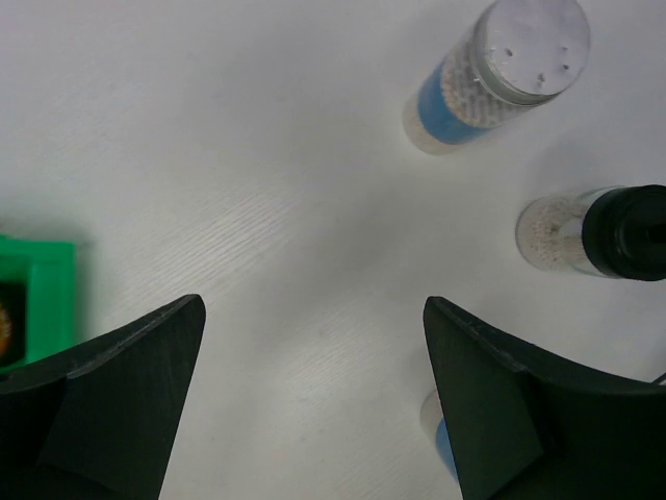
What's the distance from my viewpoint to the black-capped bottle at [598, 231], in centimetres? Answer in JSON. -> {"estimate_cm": 25.7}
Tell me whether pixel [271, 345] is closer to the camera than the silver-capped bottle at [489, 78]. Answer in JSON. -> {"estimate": false}
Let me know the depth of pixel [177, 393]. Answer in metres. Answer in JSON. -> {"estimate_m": 0.126}
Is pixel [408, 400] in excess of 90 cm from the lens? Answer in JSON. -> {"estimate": false}
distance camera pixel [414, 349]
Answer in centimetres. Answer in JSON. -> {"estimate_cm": 35.4}
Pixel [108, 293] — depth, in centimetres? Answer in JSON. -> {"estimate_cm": 33.2}
